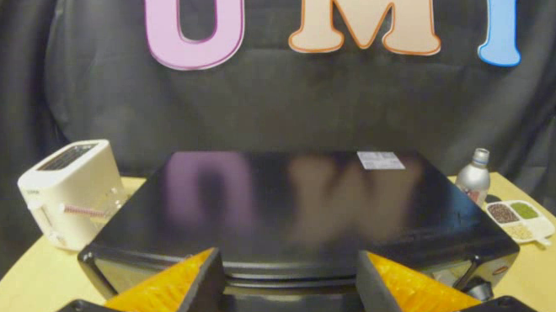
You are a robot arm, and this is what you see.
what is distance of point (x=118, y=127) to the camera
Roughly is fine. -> roughly 68 cm
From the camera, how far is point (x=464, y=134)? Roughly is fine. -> roughly 64 cm
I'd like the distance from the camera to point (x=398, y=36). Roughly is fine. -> roughly 53 cm
